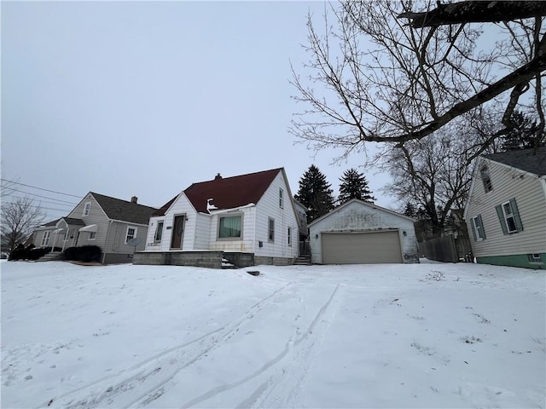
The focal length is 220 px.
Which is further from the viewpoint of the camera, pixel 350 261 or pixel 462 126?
pixel 350 261

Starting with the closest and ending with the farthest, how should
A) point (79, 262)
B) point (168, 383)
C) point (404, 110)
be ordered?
point (168, 383)
point (404, 110)
point (79, 262)

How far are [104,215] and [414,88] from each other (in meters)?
24.9

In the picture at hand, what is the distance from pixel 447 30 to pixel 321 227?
1523cm

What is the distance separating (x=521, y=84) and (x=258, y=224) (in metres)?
11.5

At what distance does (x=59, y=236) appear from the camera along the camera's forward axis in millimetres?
23141

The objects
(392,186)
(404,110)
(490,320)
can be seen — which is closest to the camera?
(490,320)

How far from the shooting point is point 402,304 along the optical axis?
4.89m

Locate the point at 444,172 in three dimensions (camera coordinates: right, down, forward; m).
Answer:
(15.72, -2.94, 20.45)

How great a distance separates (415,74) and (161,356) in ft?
20.4

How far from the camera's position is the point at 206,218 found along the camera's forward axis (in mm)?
14219

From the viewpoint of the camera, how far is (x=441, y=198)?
23.1 metres

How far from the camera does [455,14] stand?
2.79 metres

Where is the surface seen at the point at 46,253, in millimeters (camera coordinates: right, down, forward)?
(-19685, 4263, 19344)

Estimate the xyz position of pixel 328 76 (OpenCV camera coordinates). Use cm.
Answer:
(123, -286, 496)

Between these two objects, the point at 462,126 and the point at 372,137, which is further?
the point at 462,126

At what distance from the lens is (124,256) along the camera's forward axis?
21109mm

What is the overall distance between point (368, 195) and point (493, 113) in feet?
101

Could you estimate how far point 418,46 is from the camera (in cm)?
421

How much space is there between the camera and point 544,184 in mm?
9539

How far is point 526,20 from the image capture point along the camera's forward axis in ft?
15.9

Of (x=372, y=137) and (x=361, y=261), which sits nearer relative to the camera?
(x=372, y=137)

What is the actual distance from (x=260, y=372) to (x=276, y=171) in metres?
15.2
